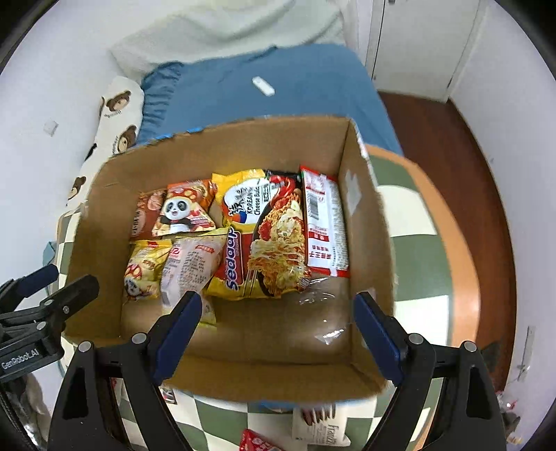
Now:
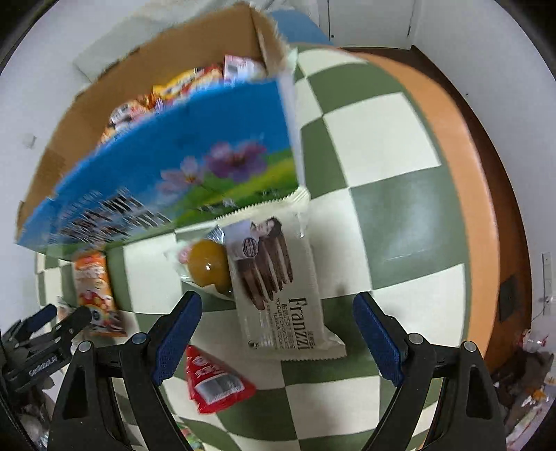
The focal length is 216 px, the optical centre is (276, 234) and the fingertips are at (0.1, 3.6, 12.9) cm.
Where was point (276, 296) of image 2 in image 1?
[321, 422]
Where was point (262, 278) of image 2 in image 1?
[315, 412]
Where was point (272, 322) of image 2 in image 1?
[315, 432]
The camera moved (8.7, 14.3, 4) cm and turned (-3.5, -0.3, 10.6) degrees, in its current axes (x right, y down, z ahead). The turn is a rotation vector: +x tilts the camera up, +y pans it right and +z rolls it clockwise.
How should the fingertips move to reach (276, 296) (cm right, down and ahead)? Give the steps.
In image 1: (321, 422)
Lens distortion: too large to triangulate
Depth ≈ 13.5 cm
Right of the camera = (x − centre x) × depth ÷ focal length = (276 − 276) × 13.5 ÷ 216 = 0.0 cm
Down from the camera = (y − centre y) × depth ÷ focal length = (296 − 234) × 13.5 ÷ 216 = 3.9 cm
From the fingertips = (right, down, depth) − fingertips = (0.0, 3.9, 13.5) − (0.1, 3.6, 12.9) = (-0.1, 0.3, 0.6) cm
Is that point where the fingertips would close? yes
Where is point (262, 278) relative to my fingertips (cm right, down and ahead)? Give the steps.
In image 1: (315, 412)
Lens distortion: too large to triangulate
Depth ≈ 13.9 cm
Right of the camera = (x − centre x) × depth ÷ focal length = (262 − 276) × 13.9 ÷ 216 = -0.9 cm
Down from the camera = (y − centre y) × depth ÷ focal length = (278 − 234) × 13.9 ÷ 216 = 2.8 cm
From the fingertips = (right, down, depth) − fingertips = (-0.9, 2.8, 13.9) − (0.1, 3.6, 12.9) = (-1.0, -0.8, 1.0) cm
Is that point where the fingertips would close? maybe
